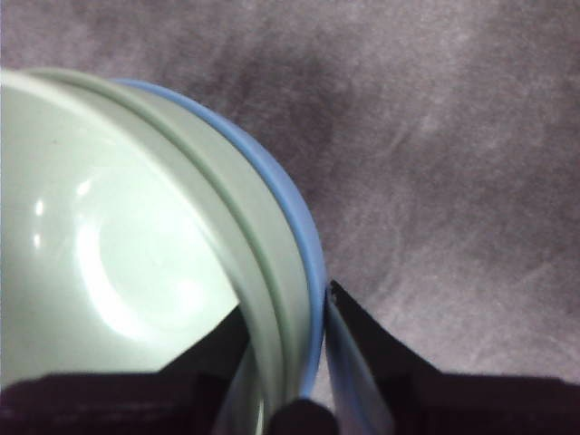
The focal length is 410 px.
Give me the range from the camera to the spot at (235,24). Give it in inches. About 6.8 inches
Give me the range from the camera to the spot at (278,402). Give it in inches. About 3.9 inches
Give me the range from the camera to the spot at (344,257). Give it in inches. About 6.7 inches
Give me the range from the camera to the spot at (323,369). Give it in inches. About 7.0 inches
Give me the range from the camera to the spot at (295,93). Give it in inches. About 6.6 inches
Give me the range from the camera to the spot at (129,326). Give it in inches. About 6.4 inches
